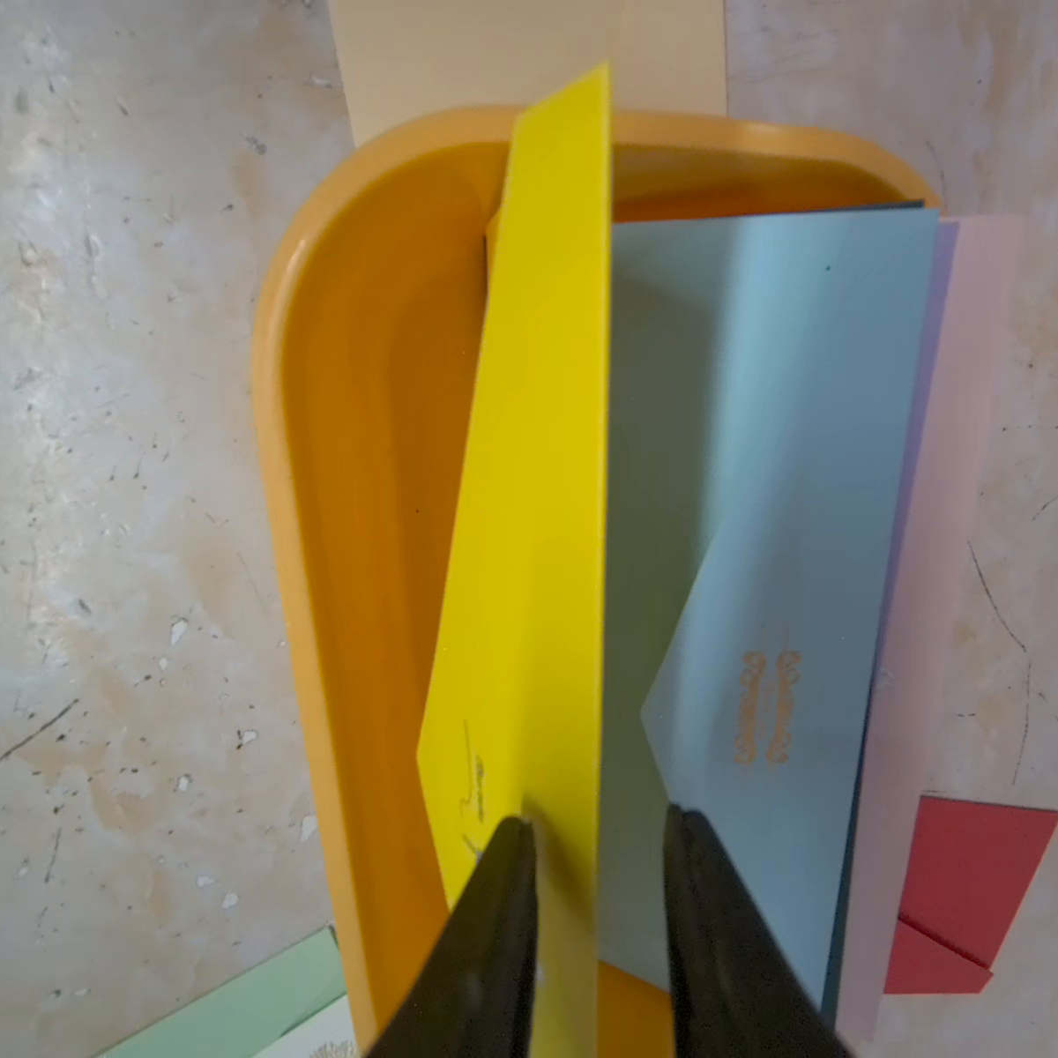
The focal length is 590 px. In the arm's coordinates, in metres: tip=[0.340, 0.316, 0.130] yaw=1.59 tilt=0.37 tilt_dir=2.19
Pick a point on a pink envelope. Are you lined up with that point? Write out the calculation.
Pink envelope: pixel (956, 459)
Going straight down, the gripper lands at: (499, 579)
Offset right in the picture ≈ 0.100 m
Offset up in the picture ≈ 0.048 m
Picture right, in the arm's axes = (cos(yaw), sin(yaw)) = (cos(1.59), sin(1.59)) = (-0.019, 1.000)
Picture up, in the arm's axes = (-sin(yaw), cos(yaw)) = (-1.000, -0.019)
Move = offset right × picture right + offset up × picture up = 0.100 × (-0.019, 1.000) + 0.048 × (-1.000, -0.019) = (-0.050, 0.099) m
New position = tip + move = (0.340, 0.316) + (-0.050, 0.099) = (0.290, 0.415) m
Length of the move = √((-0.050)² + 0.099²) = 0.111 m
Lined up (within 0.02 m)? 0.111 ≥ 0.02, so no
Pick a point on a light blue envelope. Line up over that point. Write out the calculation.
Light blue envelope: pixel (763, 413)
Going straight down, the gripper lands at: (499, 579)
Offset right in the picture ≈ 0.053 m
Offset up in the picture ≈ 0.058 m
Picture right, in the arm's axes = (cos(yaw), sin(yaw)) = (cos(1.59), sin(1.59)) = (-0.019, 1.000)
Picture up, in the arm's axes = (-sin(yaw), cos(yaw)) = (-1.000, -0.019)
Move = offset right × picture right + offset up × picture up = 0.053 × (-0.019, 1.000) + 0.058 × (-1.000, -0.019) = (-0.059, 0.052) m
New position = tip + move = (0.340, 0.316) + (-0.059, 0.052) = (0.281, 0.368) m
Length of the move = √((-0.059)² + 0.052²) = 0.079 m
Lined up already (within 0.02 m)? 0.079 ≥ 0.02, so no
